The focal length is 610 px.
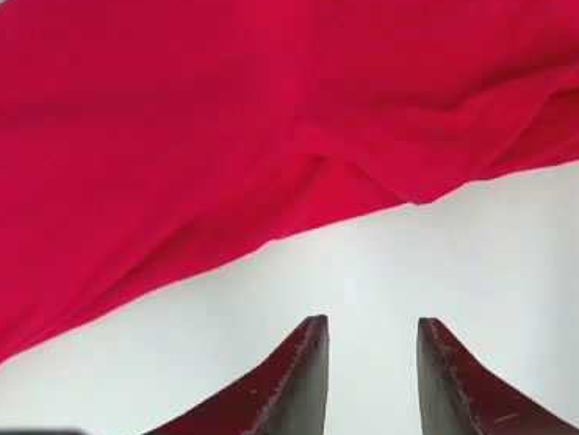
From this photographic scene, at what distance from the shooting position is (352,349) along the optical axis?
36.4 centimetres

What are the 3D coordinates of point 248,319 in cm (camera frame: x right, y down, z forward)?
(-2.4, 6.0, 36.3)

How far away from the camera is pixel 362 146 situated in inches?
12.39

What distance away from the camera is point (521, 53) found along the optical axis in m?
0.302

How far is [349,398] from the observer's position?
0.371 meters

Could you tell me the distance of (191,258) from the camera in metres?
0.330

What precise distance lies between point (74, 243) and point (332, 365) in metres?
0.159

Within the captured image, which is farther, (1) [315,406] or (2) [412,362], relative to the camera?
(2) [412,362]

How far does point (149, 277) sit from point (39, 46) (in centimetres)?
12.5

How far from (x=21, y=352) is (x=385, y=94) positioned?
258mm

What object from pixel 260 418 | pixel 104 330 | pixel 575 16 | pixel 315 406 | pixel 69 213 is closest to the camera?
pixel 260 418

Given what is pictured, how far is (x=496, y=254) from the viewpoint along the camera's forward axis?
1.128ft

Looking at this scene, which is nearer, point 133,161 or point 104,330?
point 133,161

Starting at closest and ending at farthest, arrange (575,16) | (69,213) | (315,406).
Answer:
1. (315,406)
2. (575,16)
3. (69,213)

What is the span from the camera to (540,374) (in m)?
0.360

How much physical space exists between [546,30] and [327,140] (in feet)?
0.410

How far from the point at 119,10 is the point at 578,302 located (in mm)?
297

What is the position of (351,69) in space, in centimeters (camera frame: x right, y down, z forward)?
(3.2, -7.5, 31.6)

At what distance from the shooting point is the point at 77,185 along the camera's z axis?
1.087 ft

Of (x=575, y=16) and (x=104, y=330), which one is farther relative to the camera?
(x=104, y=330)

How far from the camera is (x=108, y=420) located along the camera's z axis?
0.385 m

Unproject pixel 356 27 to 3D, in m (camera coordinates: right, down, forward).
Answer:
(0.034, -0.095, 0.312)

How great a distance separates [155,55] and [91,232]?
0.096 meters
